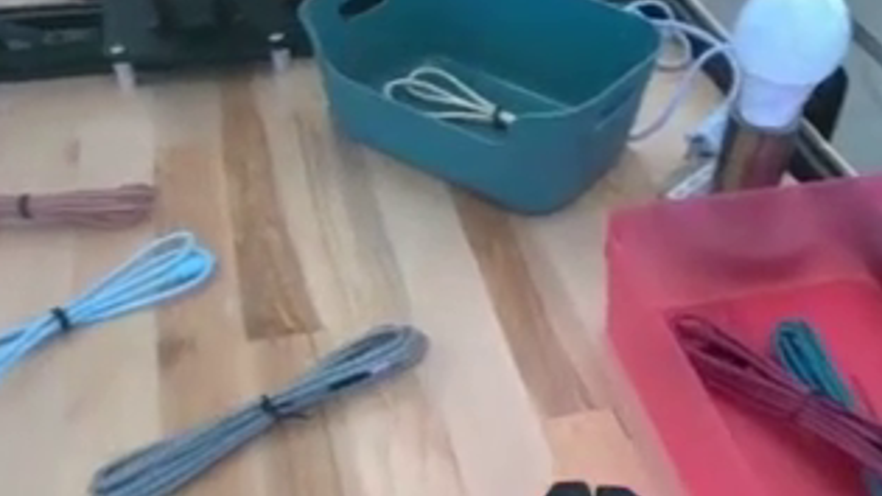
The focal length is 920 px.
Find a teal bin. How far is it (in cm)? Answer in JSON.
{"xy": [553, 54], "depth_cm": 61.3}
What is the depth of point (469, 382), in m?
0.46
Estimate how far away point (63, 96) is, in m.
0.61
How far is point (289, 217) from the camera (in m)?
0.54
